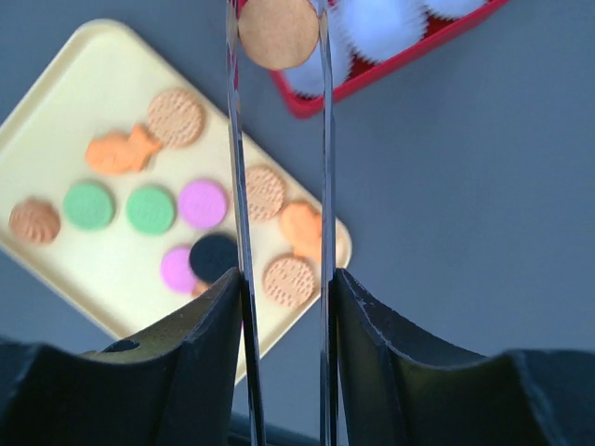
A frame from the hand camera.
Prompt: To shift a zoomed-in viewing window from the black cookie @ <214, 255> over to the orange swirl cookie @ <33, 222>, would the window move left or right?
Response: left

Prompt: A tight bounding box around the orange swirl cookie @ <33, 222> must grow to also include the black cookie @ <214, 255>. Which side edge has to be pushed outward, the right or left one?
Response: right

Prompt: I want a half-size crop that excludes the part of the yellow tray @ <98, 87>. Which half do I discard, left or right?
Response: left

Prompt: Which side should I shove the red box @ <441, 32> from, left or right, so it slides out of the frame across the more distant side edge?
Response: right

